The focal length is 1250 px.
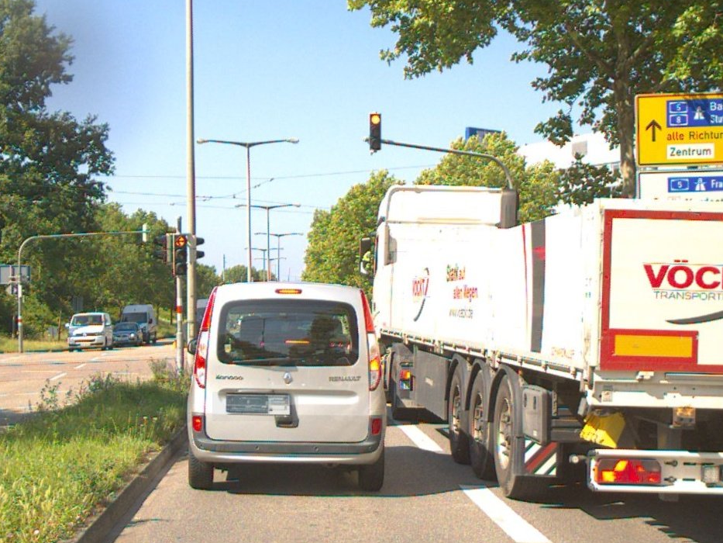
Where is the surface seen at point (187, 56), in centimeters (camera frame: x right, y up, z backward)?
(-404, 477, -2913)

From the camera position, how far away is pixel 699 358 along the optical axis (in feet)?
26.0

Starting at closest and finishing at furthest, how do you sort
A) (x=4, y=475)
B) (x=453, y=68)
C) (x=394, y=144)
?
1. (x=4, y=475)
2. (x=453, y=68)
3. (x=394, y=144)

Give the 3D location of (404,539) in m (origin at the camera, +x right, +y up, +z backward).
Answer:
(0.30, -1.79, -8.72)

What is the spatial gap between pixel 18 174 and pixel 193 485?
215ft

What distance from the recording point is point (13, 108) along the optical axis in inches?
3000

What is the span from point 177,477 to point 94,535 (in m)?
3.82

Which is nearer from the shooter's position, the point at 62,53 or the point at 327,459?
the point at 327,459

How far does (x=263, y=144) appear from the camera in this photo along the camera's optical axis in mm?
65457

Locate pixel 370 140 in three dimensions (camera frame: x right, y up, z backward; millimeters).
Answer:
(211, 2934, -29647)

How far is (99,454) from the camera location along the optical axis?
10.7m

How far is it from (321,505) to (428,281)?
611cm

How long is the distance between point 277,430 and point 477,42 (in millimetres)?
13289

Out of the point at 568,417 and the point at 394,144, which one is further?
the point at 394,144

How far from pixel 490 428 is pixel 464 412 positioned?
176cm

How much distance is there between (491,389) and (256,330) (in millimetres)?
2425

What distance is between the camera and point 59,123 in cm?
7762

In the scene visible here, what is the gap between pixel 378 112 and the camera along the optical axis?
29400 millimetres

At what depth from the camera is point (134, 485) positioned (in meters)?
10.2

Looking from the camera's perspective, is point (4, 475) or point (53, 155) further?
point (53, 155)

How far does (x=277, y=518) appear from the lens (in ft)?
30.6

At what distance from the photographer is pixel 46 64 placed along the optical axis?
252 ft

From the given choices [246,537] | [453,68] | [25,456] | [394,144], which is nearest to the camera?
[246,537]
